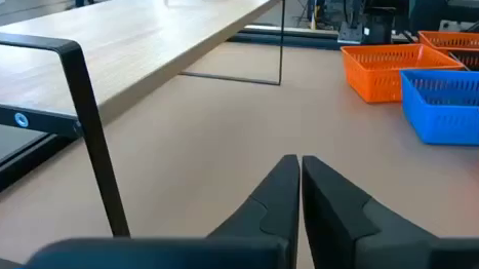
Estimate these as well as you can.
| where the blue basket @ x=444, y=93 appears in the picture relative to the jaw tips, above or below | Above. |
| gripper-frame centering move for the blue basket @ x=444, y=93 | 8.5 inches right, 2.8 inches down. |
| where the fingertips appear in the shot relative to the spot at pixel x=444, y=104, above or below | Below. |
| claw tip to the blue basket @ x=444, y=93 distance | 15.4 inches. |
